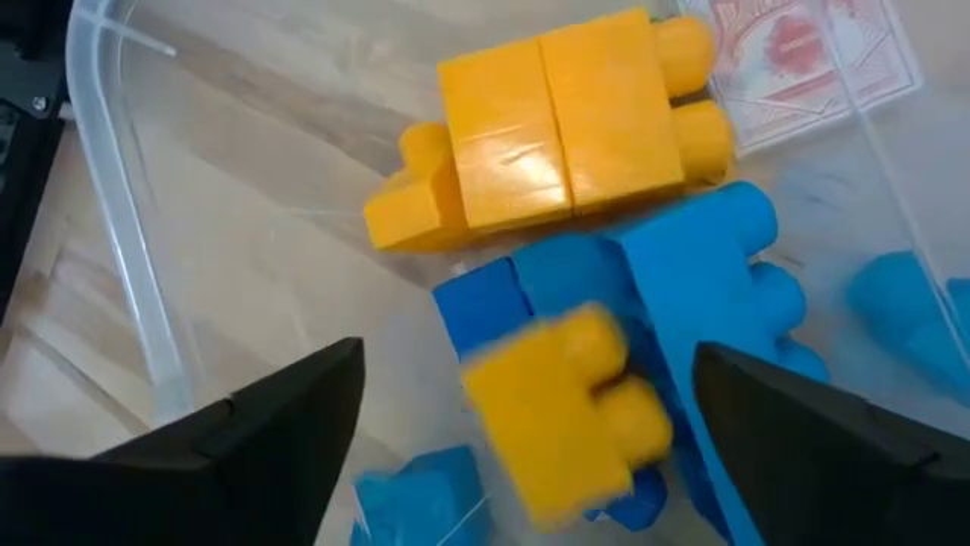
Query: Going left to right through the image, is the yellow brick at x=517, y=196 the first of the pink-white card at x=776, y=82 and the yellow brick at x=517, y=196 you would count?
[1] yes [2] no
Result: 1
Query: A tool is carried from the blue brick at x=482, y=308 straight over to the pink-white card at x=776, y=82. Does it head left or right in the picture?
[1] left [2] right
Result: 2
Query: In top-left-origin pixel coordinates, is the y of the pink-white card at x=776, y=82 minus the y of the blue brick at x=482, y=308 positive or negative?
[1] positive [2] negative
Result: 2
